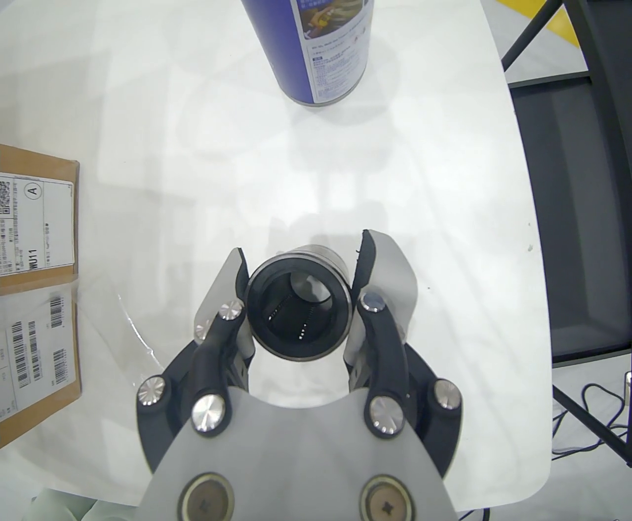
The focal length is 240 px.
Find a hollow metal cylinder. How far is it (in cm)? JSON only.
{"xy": [296, 345], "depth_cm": 10.5}
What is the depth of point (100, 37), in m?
0.184
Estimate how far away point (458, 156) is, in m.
0.151
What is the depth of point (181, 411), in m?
0.068
